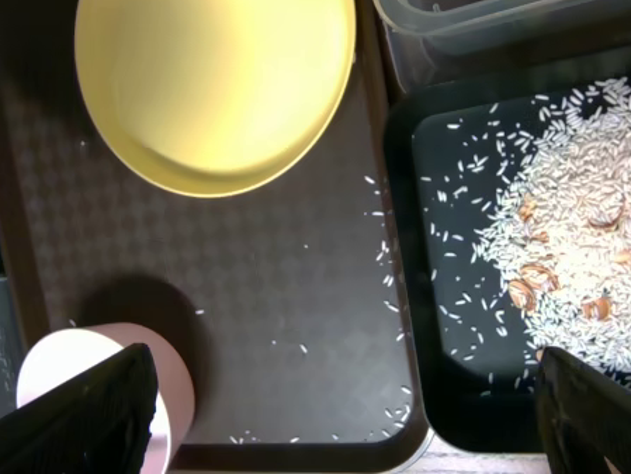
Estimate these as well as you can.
Q1. Toward which side of the frame must the brown serving tray at (246, 272) be moved to get to the black tray at (479, 412)? Say left or right.
A1. Right.

Q2. Going by the picture alone, is the brown serving tray at (246, 272) up or down from the black tray at (479, 412)? One word.
A2. Up.

